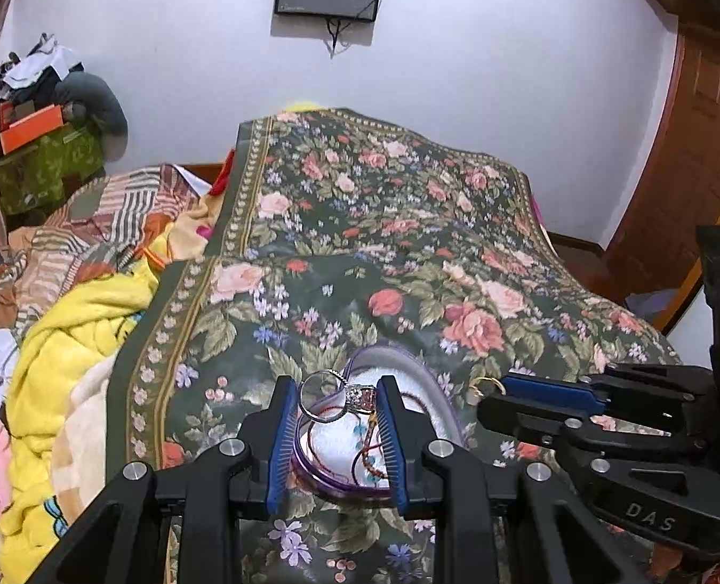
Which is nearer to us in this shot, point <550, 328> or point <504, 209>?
point <550, 328>
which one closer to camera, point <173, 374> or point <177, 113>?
point <173, 374>
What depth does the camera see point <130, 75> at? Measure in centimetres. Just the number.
93.4
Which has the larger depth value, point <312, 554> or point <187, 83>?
point <187, 83>
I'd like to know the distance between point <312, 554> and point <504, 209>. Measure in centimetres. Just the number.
77.0
